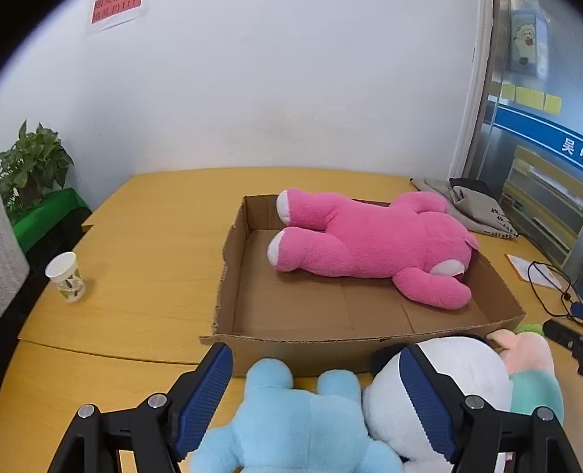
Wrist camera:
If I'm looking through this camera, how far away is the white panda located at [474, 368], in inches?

6.9 in.

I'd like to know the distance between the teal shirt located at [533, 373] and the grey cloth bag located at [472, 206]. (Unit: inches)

24.5 in.

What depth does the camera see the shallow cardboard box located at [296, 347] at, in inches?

9.5 in.

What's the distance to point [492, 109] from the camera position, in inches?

30.9 in.

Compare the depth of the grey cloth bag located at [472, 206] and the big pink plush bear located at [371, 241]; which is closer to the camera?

The big pink plush bear.

